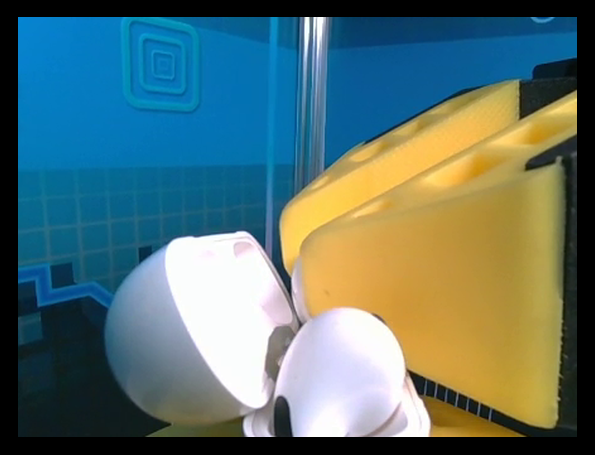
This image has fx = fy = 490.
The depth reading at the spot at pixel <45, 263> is 0.584 m.
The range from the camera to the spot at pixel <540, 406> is 0.060 m.
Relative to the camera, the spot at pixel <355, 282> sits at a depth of 0.071 m.
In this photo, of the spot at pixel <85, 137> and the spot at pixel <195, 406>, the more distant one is the spot at pixel <85, 137>.
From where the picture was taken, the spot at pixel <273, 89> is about 0.814 m away.
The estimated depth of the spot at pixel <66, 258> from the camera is 0.602 m.
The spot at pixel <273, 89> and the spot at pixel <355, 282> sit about 0.780 m from each other.
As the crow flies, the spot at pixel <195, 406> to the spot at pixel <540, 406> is 0.043 m.
